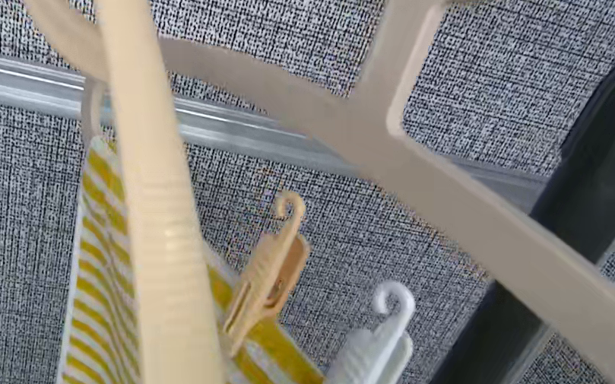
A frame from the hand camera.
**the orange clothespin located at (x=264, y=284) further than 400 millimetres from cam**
nope

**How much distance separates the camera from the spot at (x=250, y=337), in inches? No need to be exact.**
Roughly 9 inches.

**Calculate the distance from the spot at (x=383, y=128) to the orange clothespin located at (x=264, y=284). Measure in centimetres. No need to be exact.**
Best guess: 8 centimetres.

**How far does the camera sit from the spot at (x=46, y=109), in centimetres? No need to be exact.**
Roughly 41 centimetres from the viewpoint.

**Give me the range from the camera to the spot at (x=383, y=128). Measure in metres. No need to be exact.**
I'd say 0.16 metres.

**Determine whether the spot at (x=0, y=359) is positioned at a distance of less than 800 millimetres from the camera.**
yep

